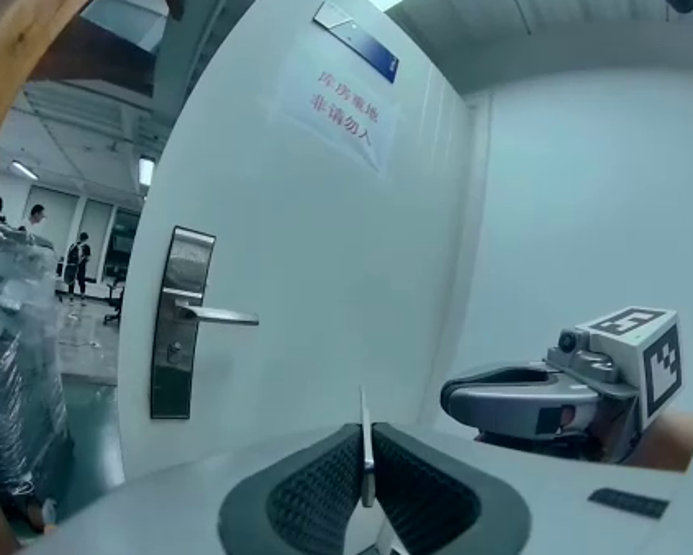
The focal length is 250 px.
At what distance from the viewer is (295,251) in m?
0.515

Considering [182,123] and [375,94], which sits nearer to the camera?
[182,123]

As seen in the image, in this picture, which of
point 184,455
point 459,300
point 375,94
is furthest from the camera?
point 459,300

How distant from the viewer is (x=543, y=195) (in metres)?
0.698

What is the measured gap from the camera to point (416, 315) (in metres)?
0.752

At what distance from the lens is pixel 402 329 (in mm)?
717

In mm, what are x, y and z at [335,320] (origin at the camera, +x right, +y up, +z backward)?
(-28, -100, -576)

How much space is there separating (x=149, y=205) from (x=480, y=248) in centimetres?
92.4

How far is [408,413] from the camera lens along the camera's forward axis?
2.497 feet

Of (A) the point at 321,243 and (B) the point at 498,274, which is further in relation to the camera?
(B) the point at 498,274

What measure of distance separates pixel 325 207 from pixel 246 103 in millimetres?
269

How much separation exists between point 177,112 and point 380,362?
0.738 meters

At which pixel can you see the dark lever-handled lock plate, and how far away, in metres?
[176,352], 0.368 metres

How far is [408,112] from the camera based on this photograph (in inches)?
28.14

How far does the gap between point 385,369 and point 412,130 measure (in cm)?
74.6

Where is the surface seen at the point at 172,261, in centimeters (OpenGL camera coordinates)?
(-28.5, 3.3, -37.0)

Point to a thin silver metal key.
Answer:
(366,429)

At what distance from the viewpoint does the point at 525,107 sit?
30.68 inches

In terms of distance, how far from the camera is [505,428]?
0.121m
